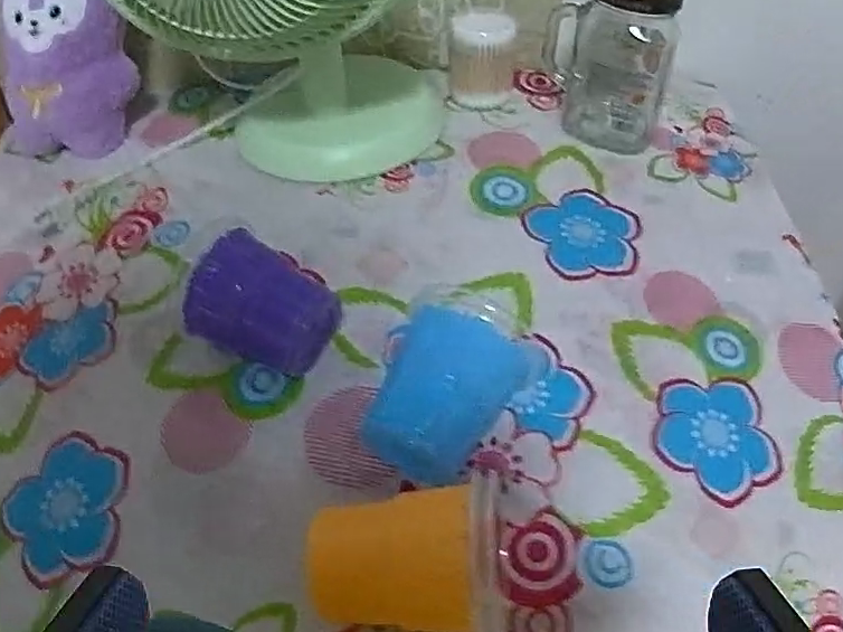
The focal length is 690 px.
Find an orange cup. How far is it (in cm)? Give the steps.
Pixel: (397, 559)
Edges: (392, 497), (392, 629)
Span in the image = 629 − 497 = 132 px
Physical span ≈ 5.8 cm
Distance from the camera = focal length × physical span ÷ span in the image = 690 × 5.8 ÷ 132 = 30.3 cm
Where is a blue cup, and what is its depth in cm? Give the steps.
Pixel: (441, 392)
Edges: (391, 349), (492, 431)
Span in the image = √((492 − 391)² + (431 − 349)²) = 130 px
Physical span ≈ 6.5 cm
Distance from the camera = focal length × physical span ÷ span in the image = 690 × 6.5 ÷ 130 = 34.5 cm
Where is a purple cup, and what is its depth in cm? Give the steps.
Pixel: (262, 299)
Edges: (232, 354), (290, 256)
Span in the image = √((290 − 232)² + (354 − 256)²) = 114 px
Physical span ≈ 6.4 cm
Distance from the camera = focal length × physical span ÷ span in the image = 690 × 6.4 ÷ 114 = 38.7 cm
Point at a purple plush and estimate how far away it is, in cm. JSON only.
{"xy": [56, 38], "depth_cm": 46.2}
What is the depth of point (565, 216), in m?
0.48
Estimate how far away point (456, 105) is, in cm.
57.0
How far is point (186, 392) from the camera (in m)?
0.40
